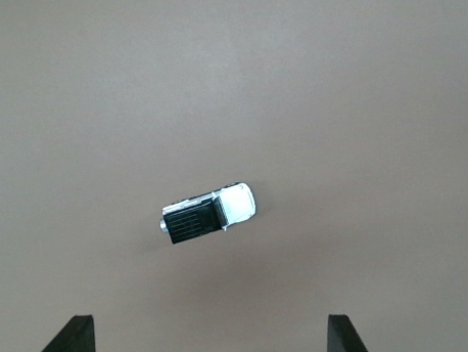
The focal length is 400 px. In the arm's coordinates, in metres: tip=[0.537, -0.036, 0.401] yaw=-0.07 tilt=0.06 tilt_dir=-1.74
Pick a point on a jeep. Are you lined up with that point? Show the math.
Jeep: at (207, 214)
Going straight down, the gripper lands at: (231, 175)
Error right in the picture ≈ -0.031 m
Error up in the picture ≈ -0.043 m
Picture right, in the arm's axes = (cos(yaw), sin(yaw)) = (cos(-0.07), sin(-0.07)) = (0.998, -0.070)
Picture up, in the arm's axes = (-sin(yaw), cos(yaw)) = (0.070, 0.998)
Move = error right × picture right + error up × picture up = -0.031 × (0.998, -0.070) + (-0.043) × (0.070, 0.998) = (-0.034, -0.041) m
New position = tip + move = (0.537, -0.036) + (-0.034, -0.041) = (0.503, -0.077) m
Length of the move = √((-0.034)² + (-0.041)²) = 0.053 m
Lined up (within 0.02 m)? 0.053 ≥ 0.02, so no
